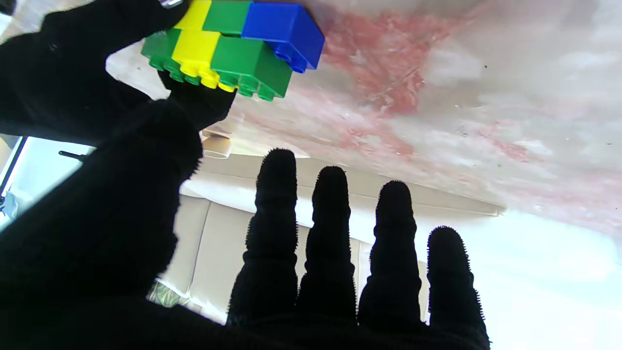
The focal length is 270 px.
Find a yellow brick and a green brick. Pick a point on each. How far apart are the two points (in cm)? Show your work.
Yellow brick: at (193, 54), depth ~ 14.8 cm
Green brick: at (247, 64), depth ~ 13.5 cm
Gap in the image plane ~ 3.6 cm
Depth gap = 14.8 - 13.5 = 1.3 cm
Total distance = sqrt(gap in the image plane**2 + depth gap**2) = sqrt(3.6**2 + 1.3**2) = 3.8 cm
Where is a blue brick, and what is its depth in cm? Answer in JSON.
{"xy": [279, 25], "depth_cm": 12.9}
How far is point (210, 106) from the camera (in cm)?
20.2
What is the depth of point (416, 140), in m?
0.259
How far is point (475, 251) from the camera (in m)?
0.414
